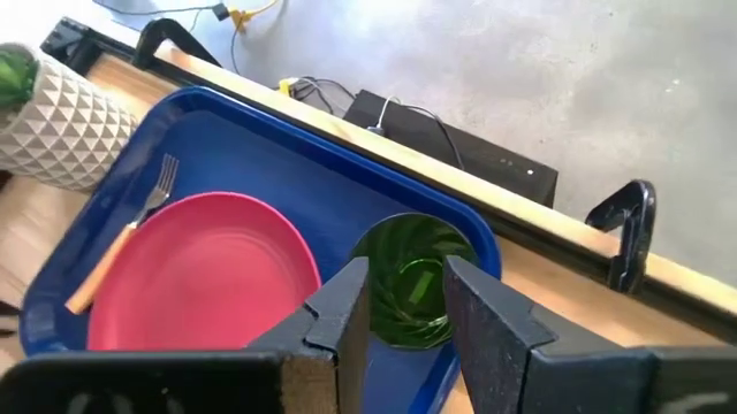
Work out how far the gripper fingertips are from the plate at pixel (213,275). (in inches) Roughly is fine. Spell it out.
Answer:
Thirteen inches.
